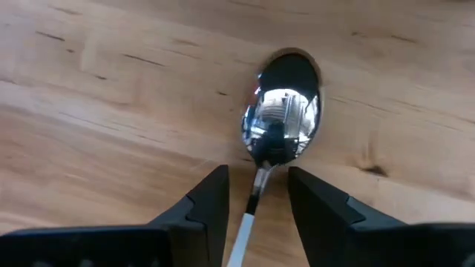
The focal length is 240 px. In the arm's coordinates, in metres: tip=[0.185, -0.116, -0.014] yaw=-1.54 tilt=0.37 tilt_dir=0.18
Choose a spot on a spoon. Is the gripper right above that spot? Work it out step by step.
Spoon: at (283, 115)
Spot straight below the gripper: (265, 173)
Gap right in the picture ≈ 0.007 m
Gap up in the picture ≈ 0.026 m
Picture right, in the arm's axes = (cos(yaw), sin(yaw)) = (cos(-1.54), sin(-1.54)) = (0.031, -1.000)
Picture up, in the arm's axes = (-sin(yaw), cos(yaw)) = (1.000, 0.031)
Move = gap right * picture right + gap up * picture up = 0.007 * (0.031, -1.000) + 0.026 * (1.000, 0.031) = (0.026, -0.006) m
New position = tip + move = (0.185, -0.116) + (0.026, -0.006) = (0.211, -0.122) m
Distance to move = sqrt(0.026^2 + (-0.006)^2) = 0.027 m
Lined up (within 0.02 m)? 0.027 >= 0.02, so no
